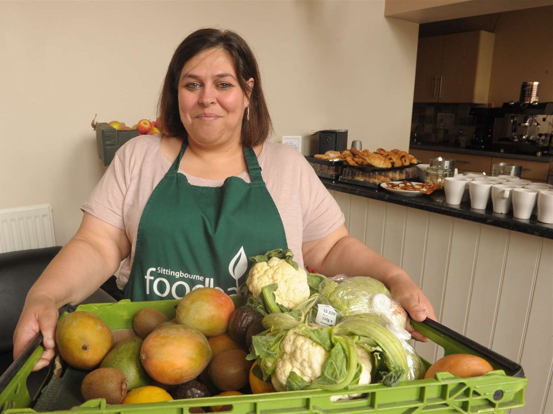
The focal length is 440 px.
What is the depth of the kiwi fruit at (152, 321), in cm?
72.6
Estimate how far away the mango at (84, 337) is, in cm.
64.8
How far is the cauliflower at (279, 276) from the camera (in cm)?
78.0
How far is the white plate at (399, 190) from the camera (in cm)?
222.9
